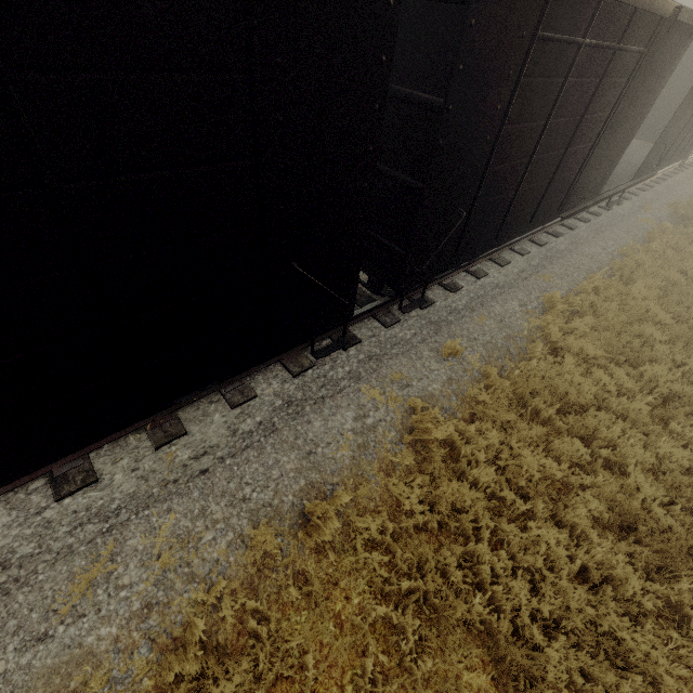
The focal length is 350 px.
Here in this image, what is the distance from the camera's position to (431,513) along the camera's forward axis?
4.83 m

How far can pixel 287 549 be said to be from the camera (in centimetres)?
411

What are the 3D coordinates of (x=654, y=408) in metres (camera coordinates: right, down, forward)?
(5.96, 1.21, 6.71)

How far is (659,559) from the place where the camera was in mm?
4465

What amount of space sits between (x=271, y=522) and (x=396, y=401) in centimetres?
248

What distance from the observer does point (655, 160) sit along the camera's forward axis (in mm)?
11320

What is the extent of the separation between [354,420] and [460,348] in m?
2.43

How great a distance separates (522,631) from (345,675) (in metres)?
2.01

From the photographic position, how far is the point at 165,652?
338 centimetres

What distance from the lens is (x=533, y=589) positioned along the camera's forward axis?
14.1 ft

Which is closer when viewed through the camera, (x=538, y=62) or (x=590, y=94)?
(x=538, y=62)

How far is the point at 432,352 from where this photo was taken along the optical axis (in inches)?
252

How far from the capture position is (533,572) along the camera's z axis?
4398mm

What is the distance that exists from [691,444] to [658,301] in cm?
441

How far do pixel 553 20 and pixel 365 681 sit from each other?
24.2 feet

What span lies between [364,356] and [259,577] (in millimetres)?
3431

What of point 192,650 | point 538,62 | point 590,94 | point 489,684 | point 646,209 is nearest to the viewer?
point 192,650

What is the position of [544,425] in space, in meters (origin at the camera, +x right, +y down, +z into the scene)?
(3.50, 1.39, 6.14)

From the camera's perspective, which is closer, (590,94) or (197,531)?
(197,531)

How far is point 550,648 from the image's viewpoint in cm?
343

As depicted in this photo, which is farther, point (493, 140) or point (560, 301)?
point (560, 301)

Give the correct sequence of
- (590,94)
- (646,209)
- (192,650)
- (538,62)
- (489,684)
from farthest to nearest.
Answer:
1. (646,209)
2. (590,94)
3. (538,62)
4. (489,684)
5. (192,650)

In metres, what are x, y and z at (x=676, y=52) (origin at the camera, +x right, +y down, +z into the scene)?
(6.59, -5.88, 6.93)
